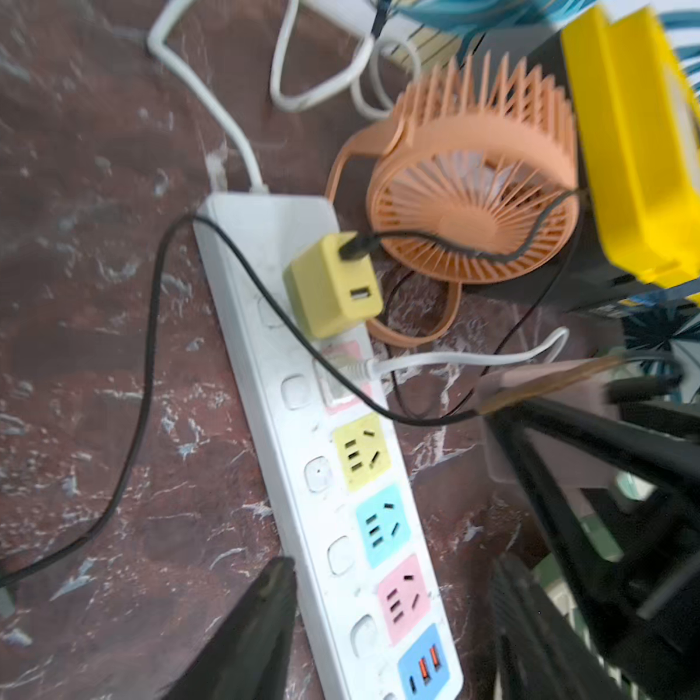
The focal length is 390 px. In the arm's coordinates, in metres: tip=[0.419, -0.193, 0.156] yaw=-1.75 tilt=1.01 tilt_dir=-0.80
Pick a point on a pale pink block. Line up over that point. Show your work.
Pale pink block: at (569, 438)
Where the gripper would land: (200, 522)
Offset right in the image ≈ 0.059 m
Offset up in the image ≈ 0.031 m
Image right, in the arm's axes = (cos(yaw), sin(yaw)) = (cos(-1.75), sin(-1.75)) = (-0.178, -0.984)
Image up, in the arm's axes = (-sin(yaw), cos(yaw)) = (0.984, -0.178)
Move = offset right · image right + offset up · image up = 0.059 · (-0.178, -0.984) + 0.031 · (0.984, -0.178) = (0.020, -0.064) m
New position = tip + move = (0.419, -0.193) + (0.020, -0.064) = (0.439, -0.257) m
Length of the move = √(0.020² + (-0.064)²) = 0.067 m
Lined up before moving (within 0.02 m)? 0.067 ≥ 0.02, so no
